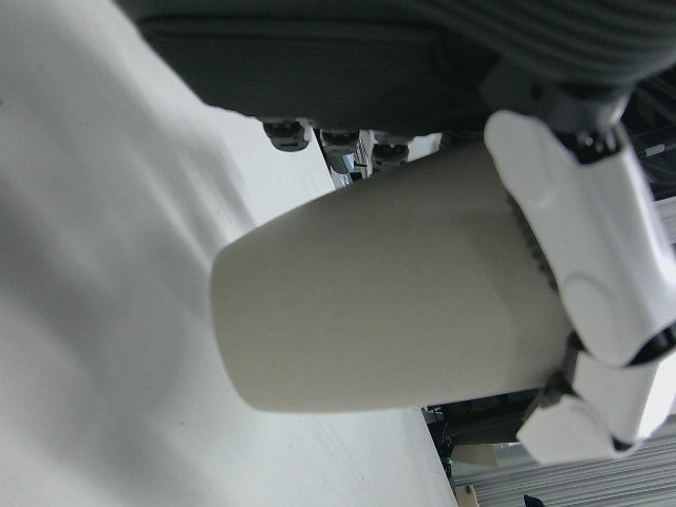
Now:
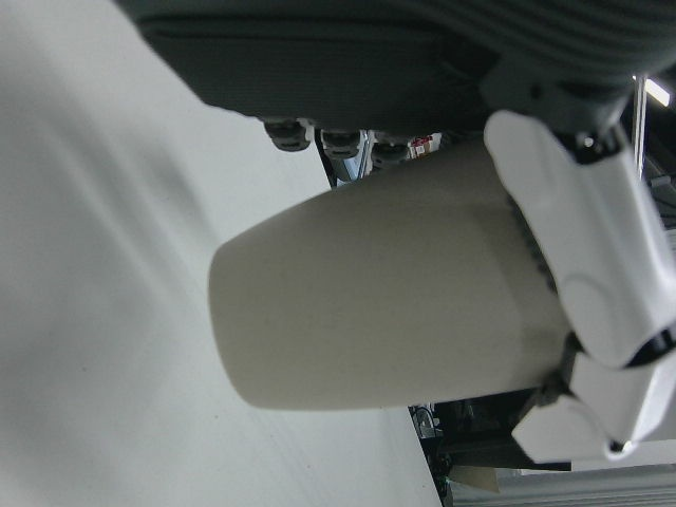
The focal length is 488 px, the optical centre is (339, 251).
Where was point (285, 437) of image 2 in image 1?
[341, 451]
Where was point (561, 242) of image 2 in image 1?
moved
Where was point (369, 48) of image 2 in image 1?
on the gripper
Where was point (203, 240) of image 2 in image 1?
hidden
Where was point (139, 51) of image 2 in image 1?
hidden
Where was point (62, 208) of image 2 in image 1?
[133, 234]
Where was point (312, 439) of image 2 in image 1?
[359, 448]
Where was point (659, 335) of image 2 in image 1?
moved
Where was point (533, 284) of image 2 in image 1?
moved
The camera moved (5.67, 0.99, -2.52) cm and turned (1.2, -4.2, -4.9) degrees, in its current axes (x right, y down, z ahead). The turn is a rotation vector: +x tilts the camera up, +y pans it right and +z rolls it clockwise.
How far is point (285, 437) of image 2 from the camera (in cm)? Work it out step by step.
In image 1: (341, 451)
Lens distortion: small
With the camera's turn undone = (341, 451) rotated by (-1.2, 4.2, 4.9) degrees = (359, 464)
Parallax in x = 359 - 285 = 74 px
Pixels from centre = 359 - 339 = 20 px
Depth = (focal length * move right - pixels from centre * move ahead) / parallax = (488 * 5.67 - 20 * (-2.52)) / 74 = (2766.96 - (-50.4)) / 74 = 2817.36 / 74 = 38.1 cm
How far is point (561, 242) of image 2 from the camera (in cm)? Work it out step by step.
In image 1: it moved, so can't triangulate
Depth by eye ~ 8.3 cm
